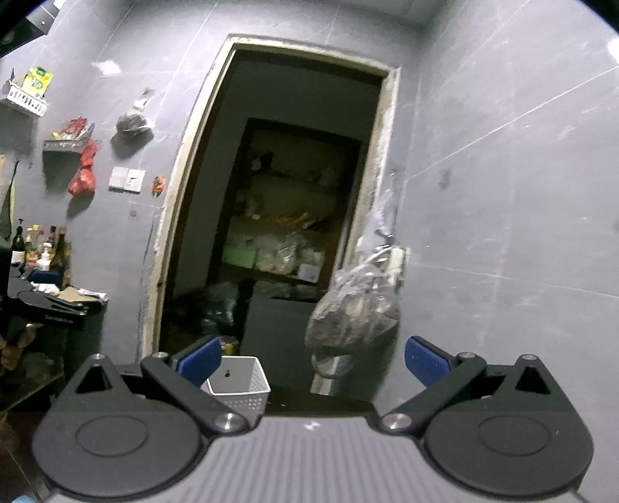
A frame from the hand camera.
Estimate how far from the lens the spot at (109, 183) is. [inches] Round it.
Its depth is about 37 in.
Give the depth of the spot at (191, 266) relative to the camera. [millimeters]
The spot at (191, 266) sits about 2110 mm away.
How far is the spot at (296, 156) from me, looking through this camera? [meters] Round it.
It's about 2.25 m away.
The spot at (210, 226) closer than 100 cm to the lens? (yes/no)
no
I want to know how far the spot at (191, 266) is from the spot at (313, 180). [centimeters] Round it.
118 cm
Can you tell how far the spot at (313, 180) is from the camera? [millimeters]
Close to 2228 mm.
